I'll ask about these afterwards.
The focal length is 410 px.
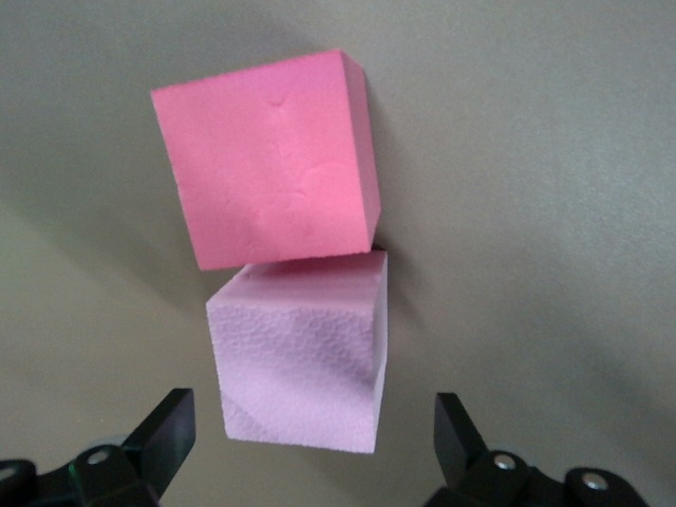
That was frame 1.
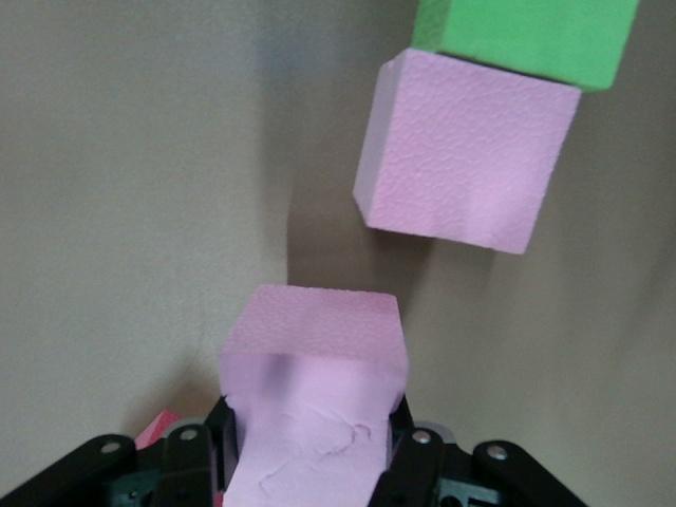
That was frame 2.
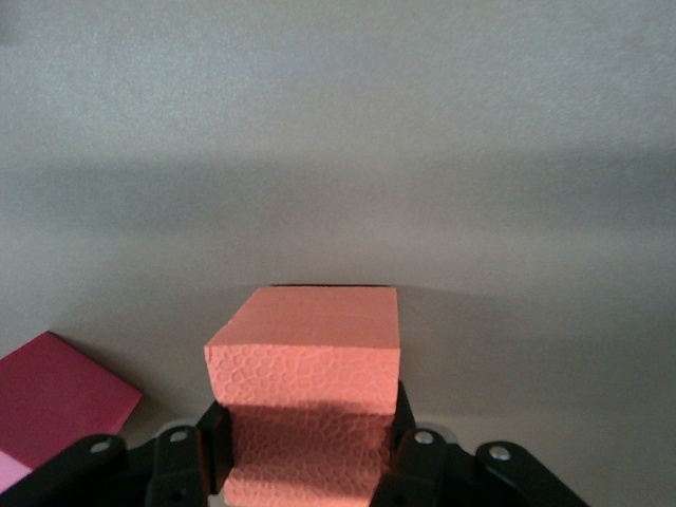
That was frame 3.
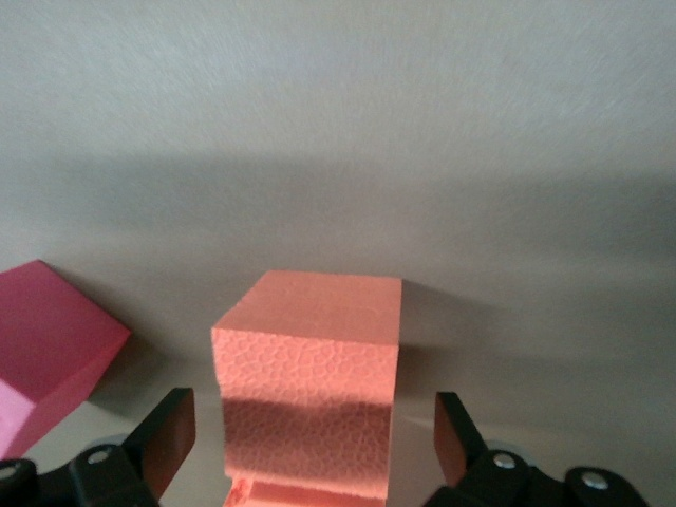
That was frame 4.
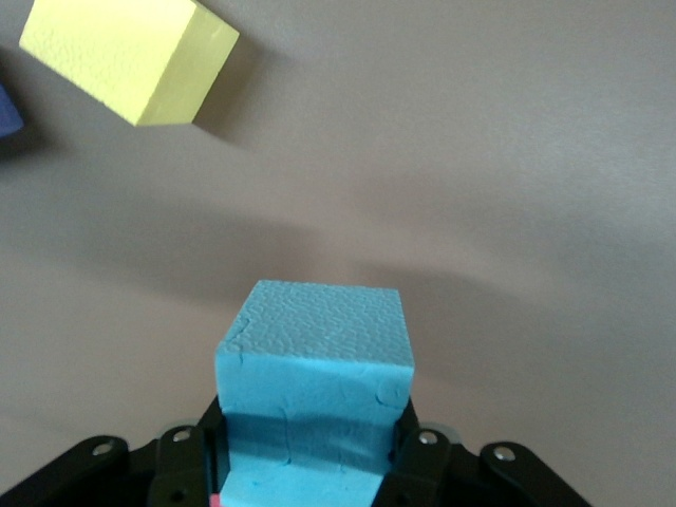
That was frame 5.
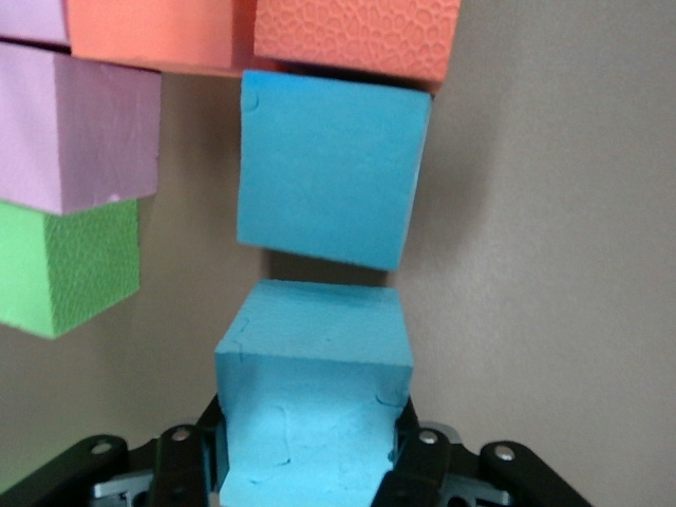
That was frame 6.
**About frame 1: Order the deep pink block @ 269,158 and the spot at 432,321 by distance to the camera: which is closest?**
the deep pink block @ 269,158

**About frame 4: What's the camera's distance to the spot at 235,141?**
0.170 m

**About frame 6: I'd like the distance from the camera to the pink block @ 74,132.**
0.156 m

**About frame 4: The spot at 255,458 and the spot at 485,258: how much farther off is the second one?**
0.027 m

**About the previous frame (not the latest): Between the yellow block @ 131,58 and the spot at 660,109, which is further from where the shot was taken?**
the spot at 660,109

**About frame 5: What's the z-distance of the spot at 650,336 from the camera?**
0.271 m

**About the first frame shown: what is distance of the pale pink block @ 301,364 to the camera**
0.141 m

